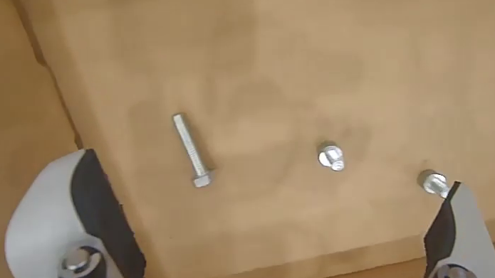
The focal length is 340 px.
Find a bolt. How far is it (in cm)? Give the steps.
Location: (202, 177)
Edges: (181, 113), (204, 185)
Size in pixels = √((204 - 181)² + (185 - 113)²) = 76 px
True size ≈ 4.1 cm
Depth = focal length × true size / size in pixels = 340 × 4.1 / 76 = 18.3 cm
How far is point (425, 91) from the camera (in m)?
0.19
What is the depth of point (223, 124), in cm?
18.6
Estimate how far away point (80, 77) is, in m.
0.17
